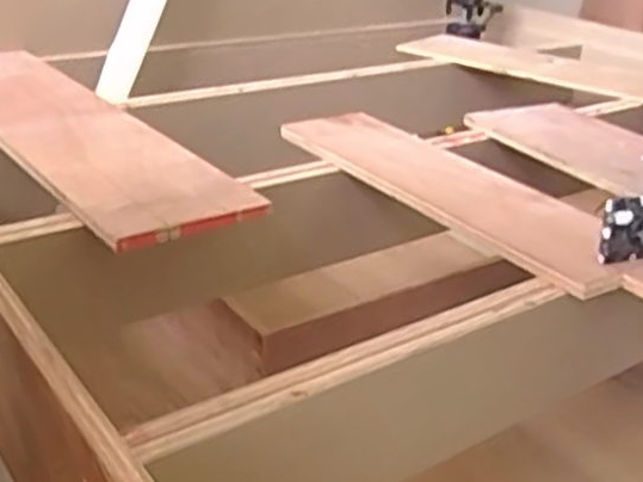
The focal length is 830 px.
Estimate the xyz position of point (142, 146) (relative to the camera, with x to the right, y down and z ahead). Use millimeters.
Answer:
(-242, -128, 1110)

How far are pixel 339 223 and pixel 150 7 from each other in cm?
65.8

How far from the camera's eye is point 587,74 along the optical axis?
1735 millimetres

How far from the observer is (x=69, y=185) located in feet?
3.116

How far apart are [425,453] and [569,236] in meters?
0.320

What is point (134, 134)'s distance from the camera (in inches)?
45.27

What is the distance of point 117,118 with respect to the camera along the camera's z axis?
119.3 cm

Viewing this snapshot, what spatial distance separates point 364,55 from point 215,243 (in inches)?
30.02

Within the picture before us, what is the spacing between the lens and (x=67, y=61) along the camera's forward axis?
1.522 m

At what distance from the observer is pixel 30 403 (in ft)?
2.064

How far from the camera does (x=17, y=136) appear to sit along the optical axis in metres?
1.085

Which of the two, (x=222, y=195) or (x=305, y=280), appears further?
(x=305, y=280)

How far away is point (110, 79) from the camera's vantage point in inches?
60.14

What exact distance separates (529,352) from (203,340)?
0.572m

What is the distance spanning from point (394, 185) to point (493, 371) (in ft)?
0.852

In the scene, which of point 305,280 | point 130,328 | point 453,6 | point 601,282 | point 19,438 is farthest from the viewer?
point 453,6

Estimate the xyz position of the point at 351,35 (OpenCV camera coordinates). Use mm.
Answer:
(68, -470, 1886)

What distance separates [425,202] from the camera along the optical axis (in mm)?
1016

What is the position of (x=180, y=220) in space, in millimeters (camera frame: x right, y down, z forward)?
(-154, -23, 899)

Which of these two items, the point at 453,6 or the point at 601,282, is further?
the point at 453,6

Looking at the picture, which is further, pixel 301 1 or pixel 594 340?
pixel 301 1

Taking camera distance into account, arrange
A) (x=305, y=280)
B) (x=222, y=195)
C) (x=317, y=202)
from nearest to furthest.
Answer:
1. (x=222, y=195)
2. (x=317, y=202)
3. (x=305, y=280)

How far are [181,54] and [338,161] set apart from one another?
2.943 feet
